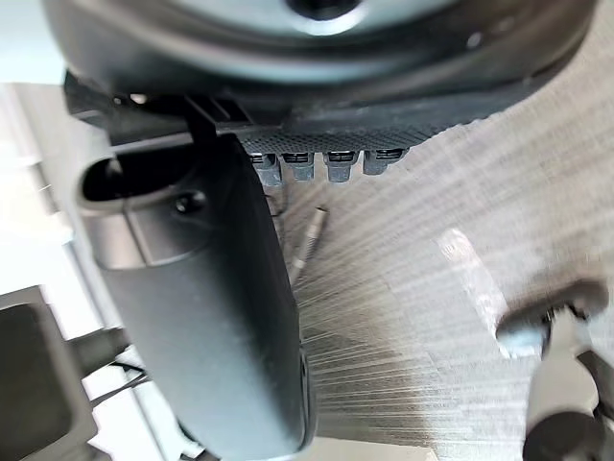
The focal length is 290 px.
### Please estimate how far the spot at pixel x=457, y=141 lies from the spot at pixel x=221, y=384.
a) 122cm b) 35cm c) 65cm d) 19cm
c

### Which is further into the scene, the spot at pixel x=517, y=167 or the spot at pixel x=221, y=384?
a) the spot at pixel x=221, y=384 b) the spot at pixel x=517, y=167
b

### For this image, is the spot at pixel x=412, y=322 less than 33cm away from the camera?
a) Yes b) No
b

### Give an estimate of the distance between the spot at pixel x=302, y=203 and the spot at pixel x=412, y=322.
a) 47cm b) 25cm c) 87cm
a

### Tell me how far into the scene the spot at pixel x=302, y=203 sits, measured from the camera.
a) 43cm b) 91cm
b

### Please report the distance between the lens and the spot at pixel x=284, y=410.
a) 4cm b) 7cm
b

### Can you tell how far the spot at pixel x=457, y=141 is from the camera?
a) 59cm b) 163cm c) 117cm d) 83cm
a

